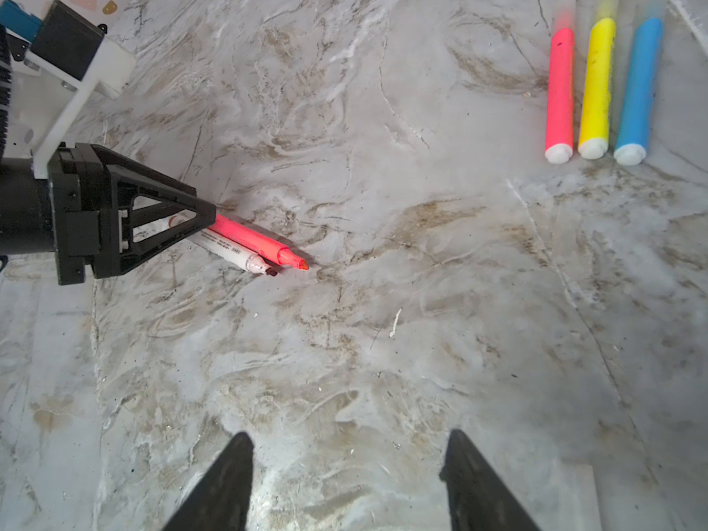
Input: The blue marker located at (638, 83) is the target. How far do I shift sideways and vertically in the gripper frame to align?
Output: 18.0 cm right, then 7.4 cm up
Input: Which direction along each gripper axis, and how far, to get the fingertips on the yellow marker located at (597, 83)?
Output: 16.3 cm right, then 7.3 cm up, then 18.4 cm forward
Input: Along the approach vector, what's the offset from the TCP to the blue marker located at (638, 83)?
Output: 17.2 cm
